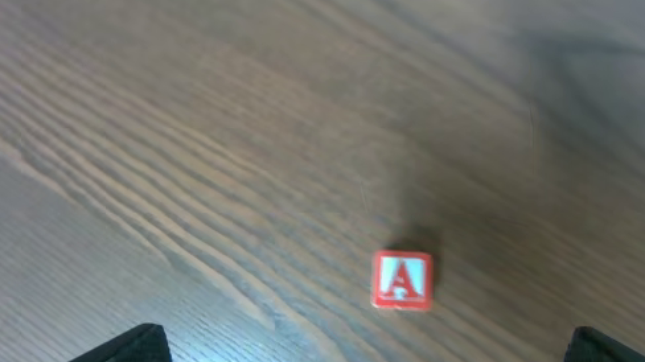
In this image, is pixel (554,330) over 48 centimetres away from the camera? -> No
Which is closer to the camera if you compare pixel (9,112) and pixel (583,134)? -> pixel (583,134)
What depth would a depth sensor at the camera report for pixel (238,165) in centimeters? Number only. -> 28.4
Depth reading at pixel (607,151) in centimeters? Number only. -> 26.2
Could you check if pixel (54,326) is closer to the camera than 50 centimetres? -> Yes
